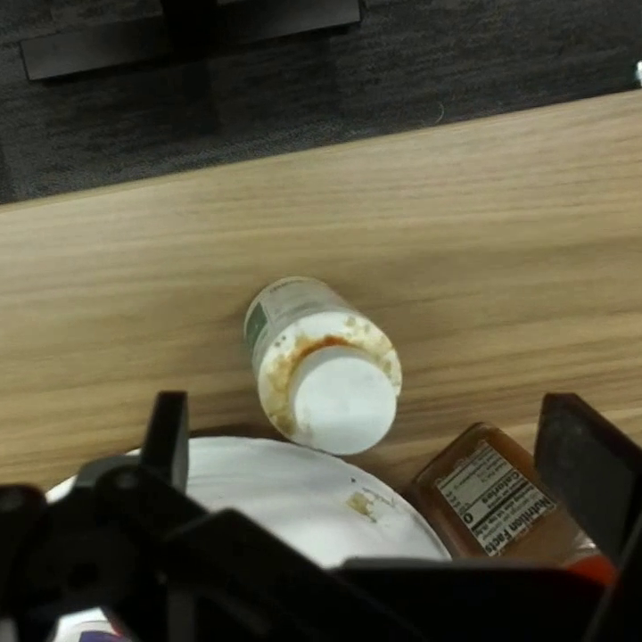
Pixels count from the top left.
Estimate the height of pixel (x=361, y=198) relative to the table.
Approx. 0.0 cm
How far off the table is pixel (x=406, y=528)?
Approx. 2.0 cm
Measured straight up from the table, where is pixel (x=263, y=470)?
Approx. 2.2 cm
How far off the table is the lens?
Approx. 25.4 cm
